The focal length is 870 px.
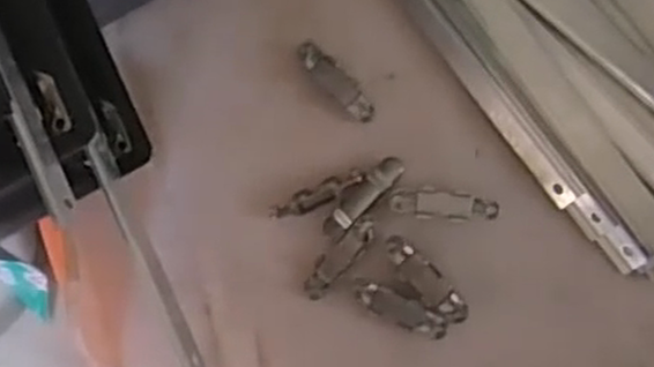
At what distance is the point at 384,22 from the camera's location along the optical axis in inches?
20.04

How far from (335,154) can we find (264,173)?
0.148 ft

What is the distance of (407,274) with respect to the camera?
1.620 ft

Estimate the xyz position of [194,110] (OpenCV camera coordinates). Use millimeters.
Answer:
(-81, -45, 533)

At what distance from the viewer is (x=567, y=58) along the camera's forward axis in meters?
0.48

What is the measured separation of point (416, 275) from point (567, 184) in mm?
98

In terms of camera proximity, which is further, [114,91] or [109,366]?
[109,366]

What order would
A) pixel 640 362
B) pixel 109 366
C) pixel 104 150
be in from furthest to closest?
pixel 109 366 > pixel 640 362 > pixel 104 150

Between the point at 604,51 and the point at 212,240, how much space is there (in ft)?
0.83

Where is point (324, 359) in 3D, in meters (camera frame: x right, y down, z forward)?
(-0.002, 0.103, 0.507)

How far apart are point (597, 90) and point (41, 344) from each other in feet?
1.24

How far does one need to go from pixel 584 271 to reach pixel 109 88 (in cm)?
27.6

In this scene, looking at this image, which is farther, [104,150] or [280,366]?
[280,366]

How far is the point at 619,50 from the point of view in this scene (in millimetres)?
480

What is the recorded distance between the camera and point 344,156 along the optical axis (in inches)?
20.19

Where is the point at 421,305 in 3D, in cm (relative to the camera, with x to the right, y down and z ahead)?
(5.3, 6.9, 49.0)

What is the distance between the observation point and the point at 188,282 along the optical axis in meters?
0.52

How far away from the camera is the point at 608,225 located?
0.47m

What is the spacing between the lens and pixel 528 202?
48.3cm

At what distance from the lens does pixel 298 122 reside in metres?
0.52

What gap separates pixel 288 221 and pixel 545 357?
16.6cm

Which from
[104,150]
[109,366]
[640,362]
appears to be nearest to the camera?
[104,150]
